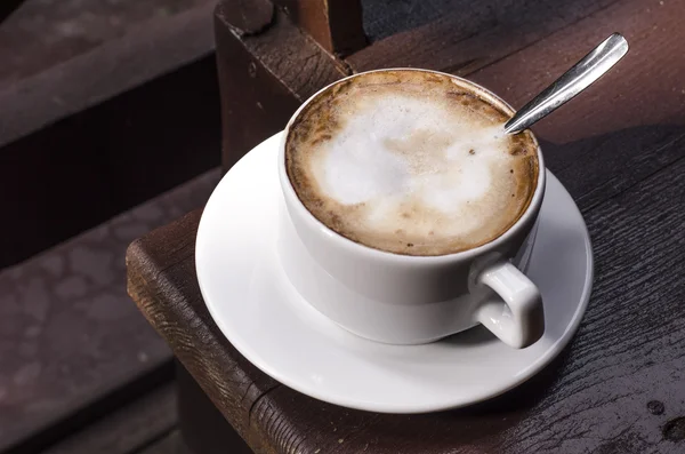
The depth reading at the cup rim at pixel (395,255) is 50.5 cm.
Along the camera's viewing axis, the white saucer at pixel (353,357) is 53.6 cm out.
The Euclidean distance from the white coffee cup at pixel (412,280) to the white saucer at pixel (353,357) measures 4.6 cm.
